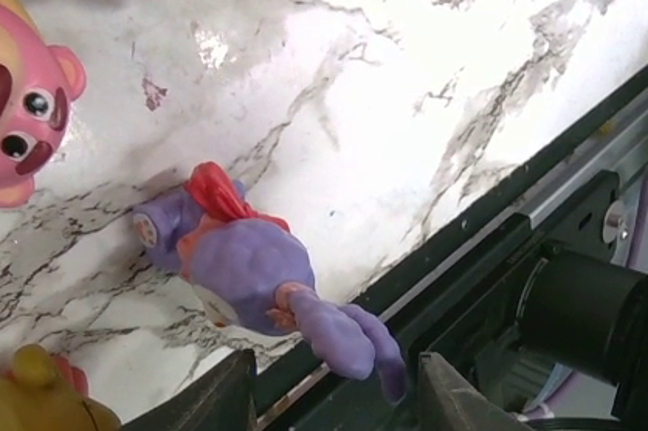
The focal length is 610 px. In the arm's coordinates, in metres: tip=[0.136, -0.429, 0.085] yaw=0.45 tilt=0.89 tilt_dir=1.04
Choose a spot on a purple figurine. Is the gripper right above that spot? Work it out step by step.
Purple figurine: at (248, 268)
Going straight down, the gripper lands at: (183, 287)
Gap right in the picture ≈ -0.007 m, ignoring height (the point only appears right of the landing spot because of the viewpoint)
Gap up in the picture ≈ 0.021 m
Picture right, in the arm's axes = (cos(yaw), sin(yaw)) = (cos(0.45), sin(0.45)) = (0.900, 0.435)
Picture up, in the arm's axes = (-sin(yaw), cos(yaw)) = (-0.435, 0.900)
Move = gap right × picture right + gap up × picture up = -0.007 × (0.900, 0.435) + 0.021 × (-0.435, 0.900) = (-0.015, 0.016) m
New position = tip + move = (0.136, -0.429) + (-0.015, 0.016) = (0.121, -0.413) m
Distance to move = √((-0.015)² + 0.016²) = 0.022 m
Lined up (within 0.02 m)? 0.022 ≥ 0.02, so no
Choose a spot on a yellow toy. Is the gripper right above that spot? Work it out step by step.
Yellow toy: at (27, 416)
Going straight down, the gripper lands at: (183, 287)
Gap right in the picture ≈ -0.059 m
Gap up in the picture ≈ -0.003 m
Picture right, in the arm's axes = (cos(yaw), sin(yaw)) = (cos(0.45), sin(0.45)) = (0.900, 0.435)
Picture up, in the arm's axes = (-sin(yaw), cos(yaw)) = (-0.435, 0.900)
Move = gap right × picture right + gap up × picture up = -0.059 × (0.900, 0.435) + (-0.003) × (-0.435, 0.900) = (-0.052, -0.028) m
New position = tip + move = (0.136, -0.429) + (-0.052, -0.028) = (0.084, -0.457) m
Distance to move = √((-0.052)² + (-0.028)²) = 0.059 m
Lined up (within 0.02 m)? 0.059 ≥ 0.02, so no
